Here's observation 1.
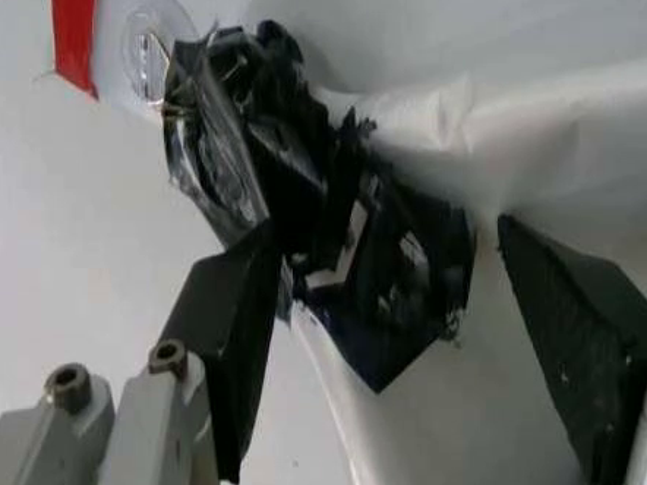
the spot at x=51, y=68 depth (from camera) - 9.3 inches
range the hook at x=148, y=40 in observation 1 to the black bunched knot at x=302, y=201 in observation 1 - 4.2 inches
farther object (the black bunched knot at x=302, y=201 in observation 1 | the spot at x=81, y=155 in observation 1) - the spot at x=81, y=155 in observation 1
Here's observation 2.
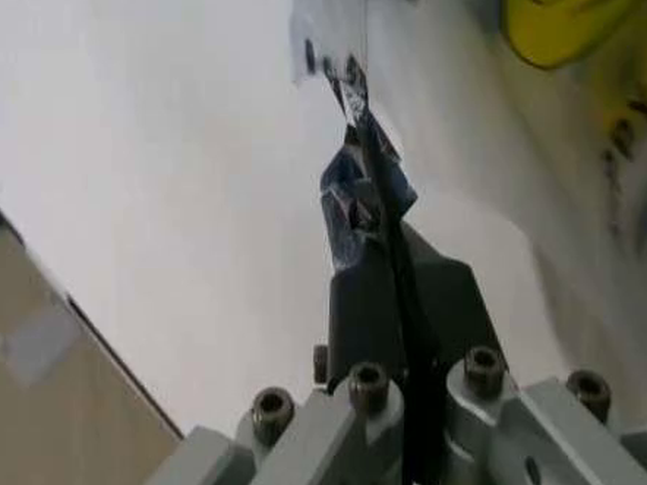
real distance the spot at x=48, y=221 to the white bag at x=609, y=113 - 33.0 inches
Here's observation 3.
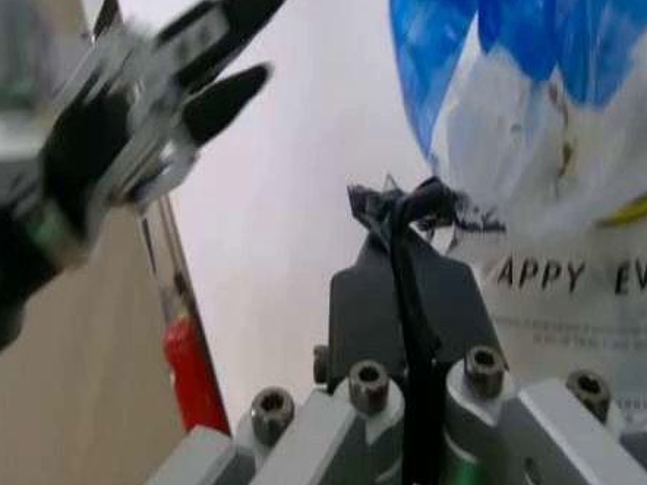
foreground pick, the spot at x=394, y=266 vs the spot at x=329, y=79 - the spot at x=394, y=266
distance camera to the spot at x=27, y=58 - 9.0 inches
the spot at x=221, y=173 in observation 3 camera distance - 32.0 inches
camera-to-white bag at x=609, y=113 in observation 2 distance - 11.3 inches
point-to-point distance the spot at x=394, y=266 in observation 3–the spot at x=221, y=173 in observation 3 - 28.3 inches
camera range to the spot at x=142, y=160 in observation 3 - 8.6 inches
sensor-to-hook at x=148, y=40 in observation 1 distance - 7.9 inches
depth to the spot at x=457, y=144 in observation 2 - 13.8 inches
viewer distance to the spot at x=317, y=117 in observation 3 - 24.6 inches
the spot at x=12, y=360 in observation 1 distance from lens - 15.5 inches
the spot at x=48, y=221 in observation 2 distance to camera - 32.5 inches
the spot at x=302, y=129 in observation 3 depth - 25.7 inches
